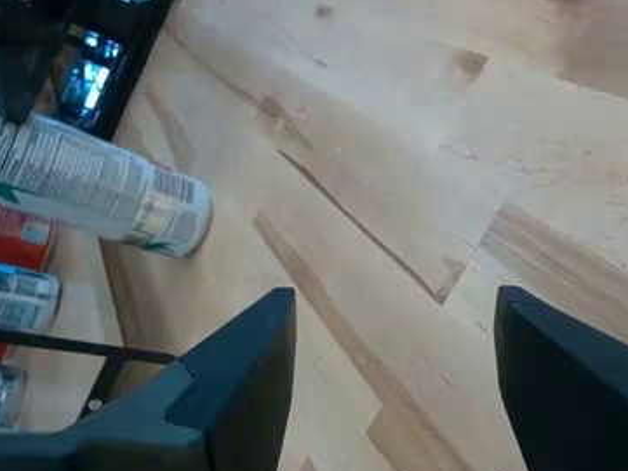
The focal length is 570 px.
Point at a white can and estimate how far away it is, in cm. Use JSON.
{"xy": [32, 165], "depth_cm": 31.1}
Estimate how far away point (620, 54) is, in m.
0.178
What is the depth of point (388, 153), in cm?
25.6
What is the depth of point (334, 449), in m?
0.231
